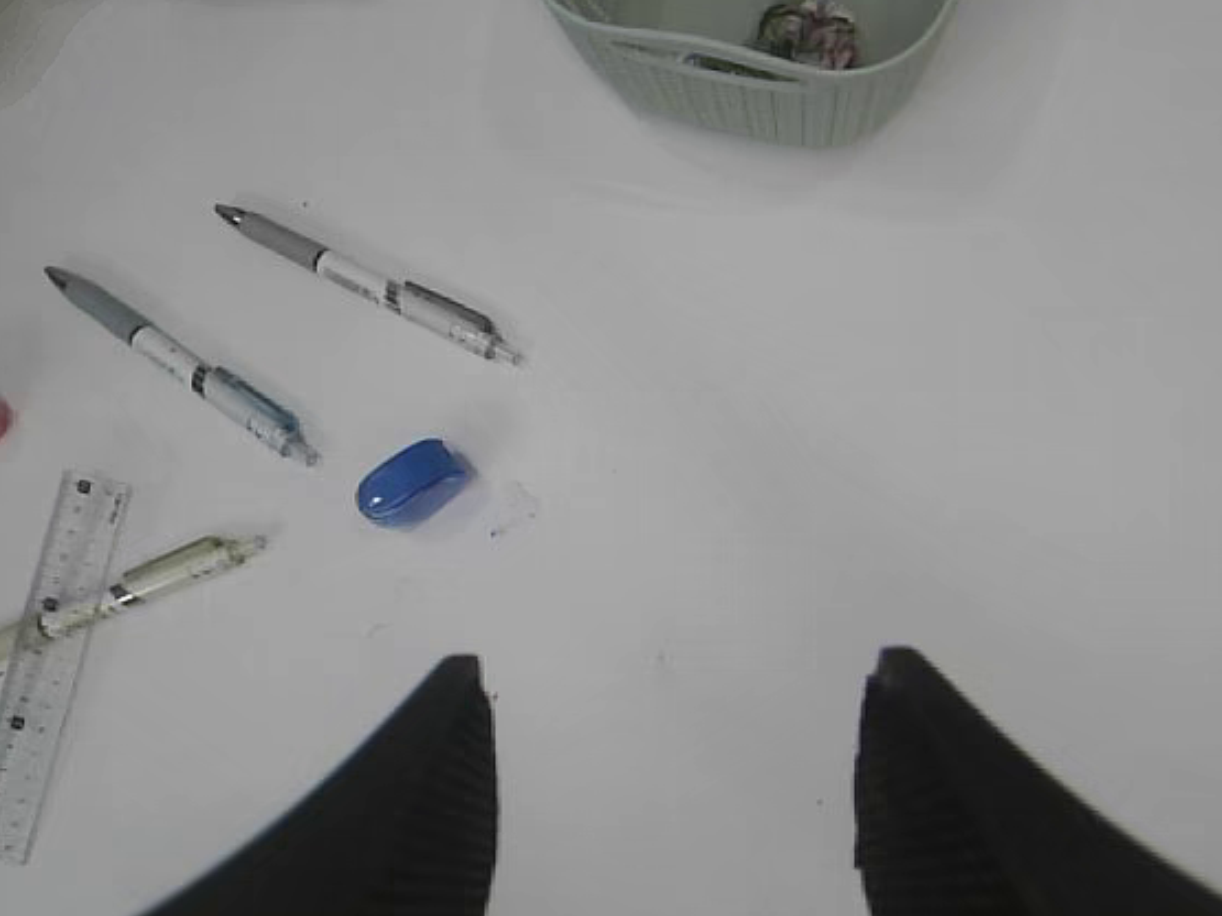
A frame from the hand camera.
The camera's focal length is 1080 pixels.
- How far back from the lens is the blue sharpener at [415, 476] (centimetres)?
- 41 cm
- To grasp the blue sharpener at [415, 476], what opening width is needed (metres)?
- 0.04 m
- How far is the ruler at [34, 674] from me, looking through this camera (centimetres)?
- 45 cm
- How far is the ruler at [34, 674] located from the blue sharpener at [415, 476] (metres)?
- 0.19 m
